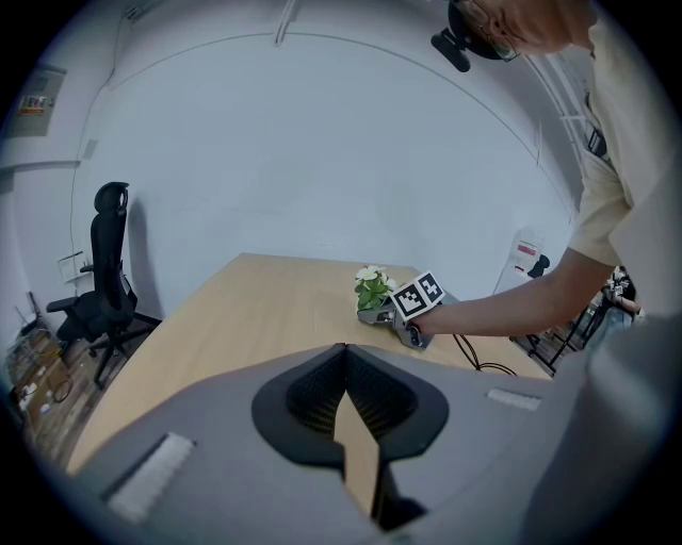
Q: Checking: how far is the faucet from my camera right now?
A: I can't answer that: there isn't a faucet in the photo.
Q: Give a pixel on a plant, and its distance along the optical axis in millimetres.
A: [371, 286], 370 millimetres
